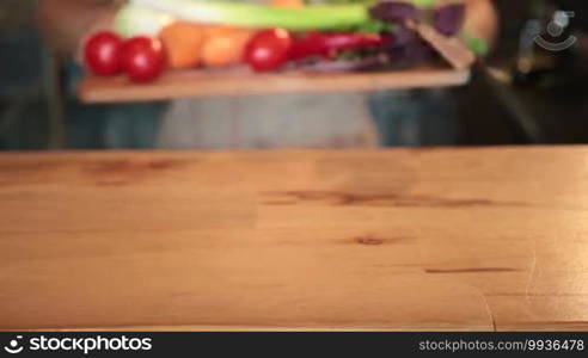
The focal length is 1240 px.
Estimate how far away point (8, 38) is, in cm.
132.8
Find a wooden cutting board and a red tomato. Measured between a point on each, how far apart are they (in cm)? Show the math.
Wooden cutting board: pixel (262, 82), depth ≈ 135.4 cm
Red tomato: pixel (269, 49), depth ≈ 134.4 cm
Offset across the image ≈ 3.6 cm
Depth offset = 135.4 − 134.4 = 1.0 cm
Distance = √(offset across the image² + depth offset²) = √(3.6² + 1.0²) = 3.7 cm
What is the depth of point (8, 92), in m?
1.348
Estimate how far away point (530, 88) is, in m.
1.371
